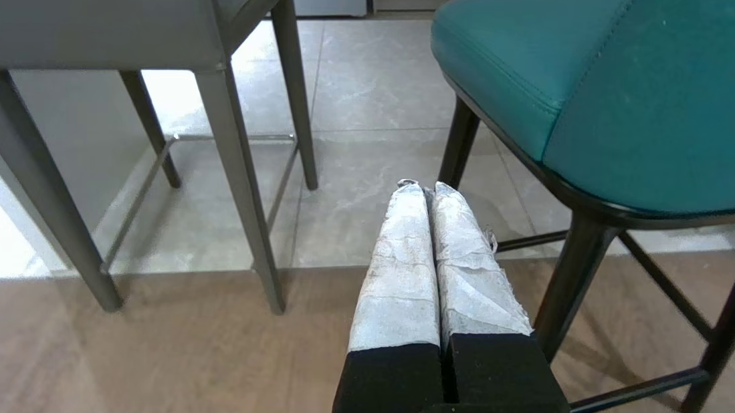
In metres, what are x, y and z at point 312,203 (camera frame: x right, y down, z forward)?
(-0.144, -0.007, 1.181)

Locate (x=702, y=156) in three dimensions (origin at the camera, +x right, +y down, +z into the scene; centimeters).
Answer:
(22.6, -3.4, 28.2)

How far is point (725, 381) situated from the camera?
767 millimetres

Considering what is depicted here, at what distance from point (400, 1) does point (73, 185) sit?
6.113ft

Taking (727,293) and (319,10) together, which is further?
(319,10)

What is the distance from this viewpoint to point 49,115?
3.193 feet

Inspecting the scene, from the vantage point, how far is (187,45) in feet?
1.80

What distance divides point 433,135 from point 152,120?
81.5 cm

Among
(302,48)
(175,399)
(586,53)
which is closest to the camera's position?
(586,53)

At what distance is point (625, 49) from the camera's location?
0.871 ft

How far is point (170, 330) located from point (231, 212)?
0.36 metres

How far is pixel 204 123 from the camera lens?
1.50 m

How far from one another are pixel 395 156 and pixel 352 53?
0.82 m

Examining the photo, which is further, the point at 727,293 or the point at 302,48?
the point at 302,48

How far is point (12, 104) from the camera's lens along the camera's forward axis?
63.9cm

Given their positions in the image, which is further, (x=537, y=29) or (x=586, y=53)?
(x=537, y=29)

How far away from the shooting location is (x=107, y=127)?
1.18 metres

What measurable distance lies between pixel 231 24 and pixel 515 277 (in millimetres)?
761

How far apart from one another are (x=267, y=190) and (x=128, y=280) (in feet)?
1.34

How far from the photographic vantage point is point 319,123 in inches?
59.14

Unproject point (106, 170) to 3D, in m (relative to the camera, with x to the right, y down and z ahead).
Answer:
(-0.680, -0.095, 1.171)

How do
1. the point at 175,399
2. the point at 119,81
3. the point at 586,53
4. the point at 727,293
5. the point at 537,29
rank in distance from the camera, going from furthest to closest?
1. the point at 119,81
2. the point at 727,293
3. the point at 175,399
4. the point at 537,29
5. the point at 586,53

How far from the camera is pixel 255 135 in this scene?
1.40 metres
